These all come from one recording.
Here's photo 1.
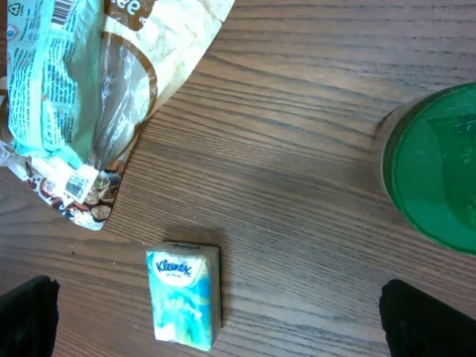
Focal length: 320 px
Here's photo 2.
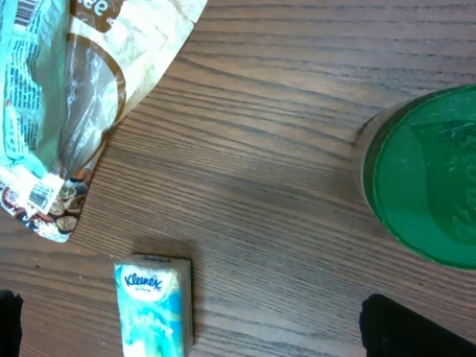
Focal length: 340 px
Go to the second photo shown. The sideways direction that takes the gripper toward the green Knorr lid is right.
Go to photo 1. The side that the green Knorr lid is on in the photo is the right.
